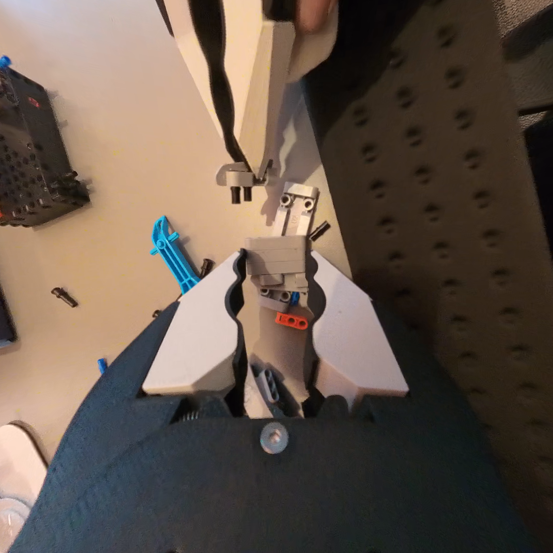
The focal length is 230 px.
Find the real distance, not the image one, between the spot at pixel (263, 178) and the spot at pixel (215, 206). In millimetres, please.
Approximately 58mm.
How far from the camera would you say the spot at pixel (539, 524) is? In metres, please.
Maybe 0.133m.
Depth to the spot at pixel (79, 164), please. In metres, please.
0.200m.
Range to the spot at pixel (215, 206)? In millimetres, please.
Somewhere near 178mm.
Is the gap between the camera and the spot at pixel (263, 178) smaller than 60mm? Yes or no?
No
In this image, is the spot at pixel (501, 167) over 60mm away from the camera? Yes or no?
Yes
